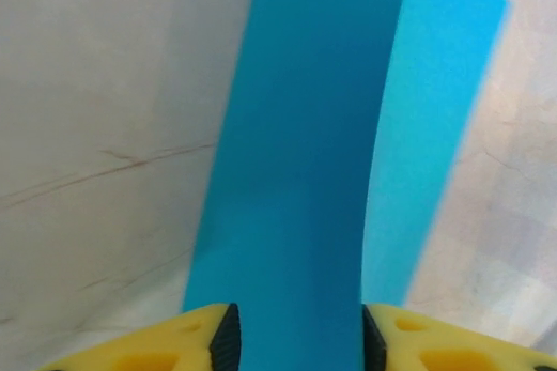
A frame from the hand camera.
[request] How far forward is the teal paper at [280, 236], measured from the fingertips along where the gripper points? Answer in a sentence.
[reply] The remaining forward travel before the fingers are even with the teal paper at [280, 236] is 3.5cm.
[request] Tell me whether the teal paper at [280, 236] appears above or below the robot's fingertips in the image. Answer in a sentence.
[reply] In the image, the teal paper at [280, 236] is above the robot's fingertips.
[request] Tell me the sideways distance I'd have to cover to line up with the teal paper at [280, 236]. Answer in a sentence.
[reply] Centering the tool tip on the teal paper at [280, 236] calls for a sideways translation of 0.5cm to the left.
